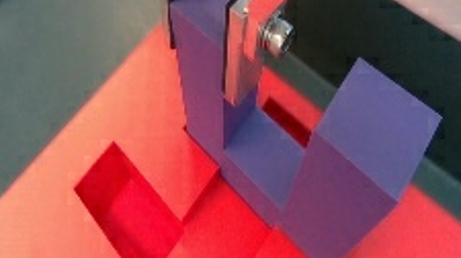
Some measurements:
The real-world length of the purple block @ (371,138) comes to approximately 8 centimeters.
